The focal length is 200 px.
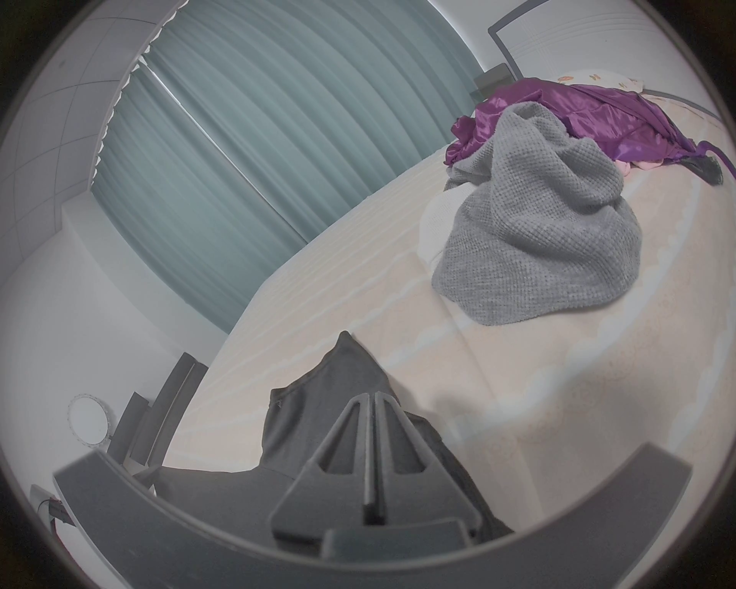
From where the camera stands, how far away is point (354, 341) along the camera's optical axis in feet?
0.669

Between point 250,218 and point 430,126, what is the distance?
55.22 inches

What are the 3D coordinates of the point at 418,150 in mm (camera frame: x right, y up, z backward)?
(324, 900, -1066)

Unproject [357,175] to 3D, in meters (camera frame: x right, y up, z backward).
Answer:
(-0.061, 0.757, -1.153)

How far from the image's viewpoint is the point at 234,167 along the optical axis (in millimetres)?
1085

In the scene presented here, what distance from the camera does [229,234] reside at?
138.9 centimetres

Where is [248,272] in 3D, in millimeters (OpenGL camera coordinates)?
(-1063, 192, -1606)

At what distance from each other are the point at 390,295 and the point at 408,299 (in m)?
0.032

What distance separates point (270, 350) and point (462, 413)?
14.43 inches

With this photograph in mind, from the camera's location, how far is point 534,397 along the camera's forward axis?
0.082 meters

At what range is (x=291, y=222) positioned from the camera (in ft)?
4.393

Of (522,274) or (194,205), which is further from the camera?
(194,205)

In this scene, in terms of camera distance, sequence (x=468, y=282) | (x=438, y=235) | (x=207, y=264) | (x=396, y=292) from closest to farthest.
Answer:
(x=468, y=282) < (x=438, y=235) < (x=396, y=292) < (x=207, y=264)

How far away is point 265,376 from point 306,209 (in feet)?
4.089

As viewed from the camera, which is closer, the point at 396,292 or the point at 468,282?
the point at 468,282

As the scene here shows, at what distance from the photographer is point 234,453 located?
204 millimetres

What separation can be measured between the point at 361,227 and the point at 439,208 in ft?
1.211

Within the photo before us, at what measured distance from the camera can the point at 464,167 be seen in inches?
7.67

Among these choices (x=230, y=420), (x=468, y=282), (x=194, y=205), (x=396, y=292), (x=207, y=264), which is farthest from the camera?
(x=207, y=264)

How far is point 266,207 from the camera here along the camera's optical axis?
127.4cm

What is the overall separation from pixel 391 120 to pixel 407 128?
0.107 meters

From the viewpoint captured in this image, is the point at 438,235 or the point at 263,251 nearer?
the point at 438,235

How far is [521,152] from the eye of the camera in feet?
0.297
